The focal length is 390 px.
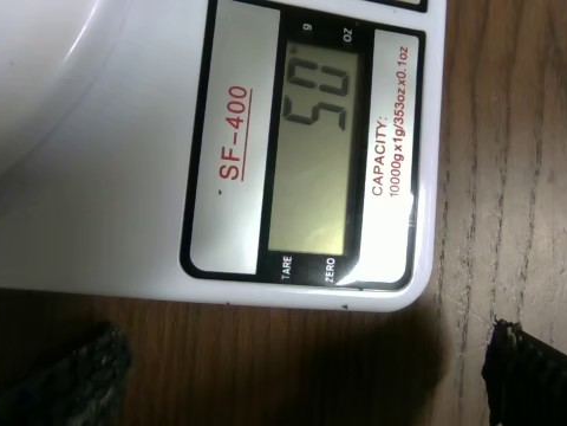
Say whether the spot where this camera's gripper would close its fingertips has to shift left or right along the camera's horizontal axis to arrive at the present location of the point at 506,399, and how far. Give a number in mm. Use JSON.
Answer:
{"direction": "right", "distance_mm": 47}

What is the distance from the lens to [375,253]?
0.309 feet

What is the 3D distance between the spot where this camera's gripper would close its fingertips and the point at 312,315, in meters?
0.015

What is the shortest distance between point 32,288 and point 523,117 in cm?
14.1

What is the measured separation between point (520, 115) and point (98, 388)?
0.454ft

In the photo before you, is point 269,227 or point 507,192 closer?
point 269,227

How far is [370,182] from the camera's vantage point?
0.315 feet

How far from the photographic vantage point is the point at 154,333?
109 mm

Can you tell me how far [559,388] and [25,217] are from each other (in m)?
0.115

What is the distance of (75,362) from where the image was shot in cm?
8.2

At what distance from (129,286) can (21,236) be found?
2.5 centimetres

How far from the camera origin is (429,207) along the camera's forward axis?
9.8 cm

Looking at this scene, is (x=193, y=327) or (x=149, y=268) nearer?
(x=149, y=268)

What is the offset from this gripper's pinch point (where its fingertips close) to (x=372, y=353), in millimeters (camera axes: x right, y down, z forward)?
(20, 6, 14)

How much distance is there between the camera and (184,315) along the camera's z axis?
0.109 metres

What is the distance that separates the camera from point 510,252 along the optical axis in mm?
111

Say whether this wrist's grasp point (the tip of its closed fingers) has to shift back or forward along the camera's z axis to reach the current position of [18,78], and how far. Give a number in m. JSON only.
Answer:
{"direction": "back", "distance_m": 0.018}

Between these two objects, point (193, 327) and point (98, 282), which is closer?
point (98, 282)

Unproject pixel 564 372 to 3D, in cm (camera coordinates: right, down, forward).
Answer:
(5.2, 3.0, 6.7)

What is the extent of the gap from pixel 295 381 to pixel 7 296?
82 millimetres

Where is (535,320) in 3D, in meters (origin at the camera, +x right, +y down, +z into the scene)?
(0.076, 0.032, 0.109)

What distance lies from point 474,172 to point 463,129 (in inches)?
0.53

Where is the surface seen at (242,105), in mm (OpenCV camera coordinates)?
(-10, -26, 94)

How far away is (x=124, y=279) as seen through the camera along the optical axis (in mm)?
88

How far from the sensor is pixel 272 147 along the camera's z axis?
0.094 m
